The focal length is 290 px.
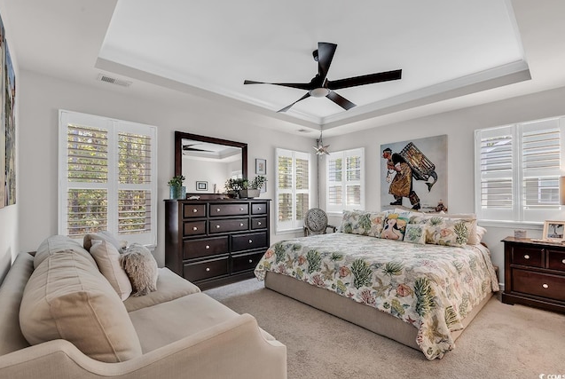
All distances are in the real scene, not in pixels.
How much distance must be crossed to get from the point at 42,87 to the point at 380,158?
4.77 meters

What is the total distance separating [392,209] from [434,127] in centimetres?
144

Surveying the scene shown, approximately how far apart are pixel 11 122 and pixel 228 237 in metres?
2.67

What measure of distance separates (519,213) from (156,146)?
4795mm

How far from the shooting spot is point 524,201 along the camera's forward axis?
3617 millimetres

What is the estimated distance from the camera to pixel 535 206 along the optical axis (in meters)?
3.54

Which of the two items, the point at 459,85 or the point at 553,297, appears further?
the point at 459,85

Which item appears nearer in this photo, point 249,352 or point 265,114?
point 249,352

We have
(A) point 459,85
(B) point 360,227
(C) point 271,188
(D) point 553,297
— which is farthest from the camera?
(C) point 271,188

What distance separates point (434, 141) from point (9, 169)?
4865 millimetres

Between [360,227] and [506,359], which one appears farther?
[360,227]

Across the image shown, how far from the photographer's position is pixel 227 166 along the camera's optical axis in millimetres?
4612

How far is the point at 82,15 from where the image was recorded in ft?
6.81

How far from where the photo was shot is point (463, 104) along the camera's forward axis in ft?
12.9

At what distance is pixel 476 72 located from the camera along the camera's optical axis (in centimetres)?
344

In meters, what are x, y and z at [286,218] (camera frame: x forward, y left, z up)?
(5.48, -0.08, -0.56)

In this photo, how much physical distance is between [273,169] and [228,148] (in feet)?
3.35

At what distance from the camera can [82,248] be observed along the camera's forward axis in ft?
6.66

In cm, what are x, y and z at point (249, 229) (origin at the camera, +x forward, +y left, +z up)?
(440, 51, -62)

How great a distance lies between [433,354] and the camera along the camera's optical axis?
217cm

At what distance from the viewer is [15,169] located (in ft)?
7.57

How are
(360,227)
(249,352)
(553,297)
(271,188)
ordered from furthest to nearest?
(271,188)
(360,227)
(553,297)
(249,352)

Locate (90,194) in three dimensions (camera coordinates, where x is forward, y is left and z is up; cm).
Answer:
(328, 222, -6)
